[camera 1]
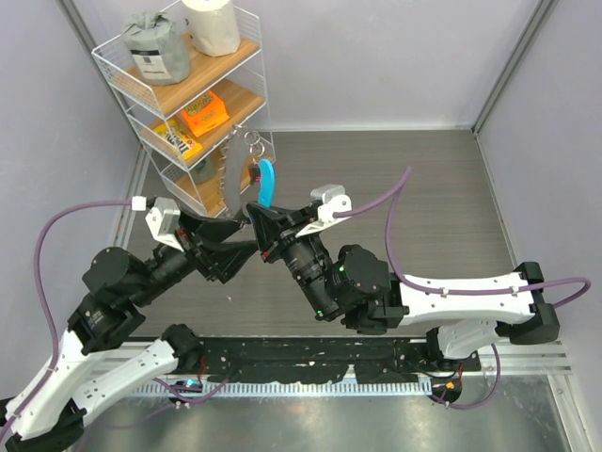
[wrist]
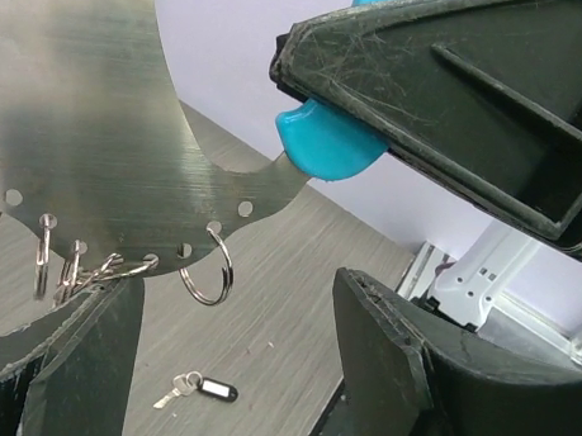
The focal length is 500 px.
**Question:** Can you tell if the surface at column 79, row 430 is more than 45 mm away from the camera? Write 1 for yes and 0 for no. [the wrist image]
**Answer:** 1

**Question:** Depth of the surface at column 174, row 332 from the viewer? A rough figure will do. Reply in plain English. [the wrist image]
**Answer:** In camera coordinates, the surface at column 174, row 332 has a depth of 587 mm.

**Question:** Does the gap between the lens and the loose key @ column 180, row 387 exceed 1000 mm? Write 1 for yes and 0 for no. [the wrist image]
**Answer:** 0

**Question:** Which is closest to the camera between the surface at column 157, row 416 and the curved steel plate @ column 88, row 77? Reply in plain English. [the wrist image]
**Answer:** Comparing how far the surface at column 157, row 416 and the curved steel plate @ column 88, row 77 are from the camera, the nearer is the curved steel plate @ column 88, row 77.

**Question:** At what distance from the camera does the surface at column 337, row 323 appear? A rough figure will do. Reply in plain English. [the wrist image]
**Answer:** From where the picture was taken, the surface at column 337, row 323 is about 146 mm away.

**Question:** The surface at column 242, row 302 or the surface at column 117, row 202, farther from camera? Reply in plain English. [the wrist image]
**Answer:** As for the surface at column 242, row 302 and the surface at column 117, row 202, the farther away is the surface at column 242, row 302.

